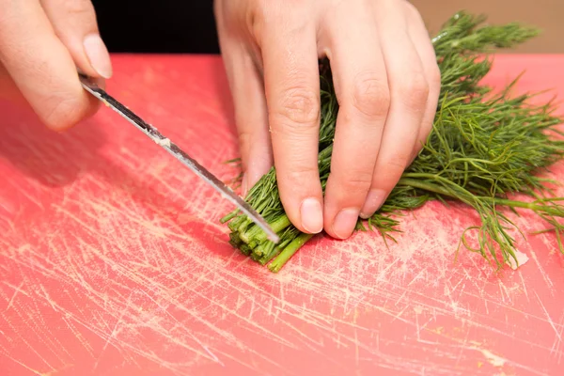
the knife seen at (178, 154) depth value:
33.9 centimeters
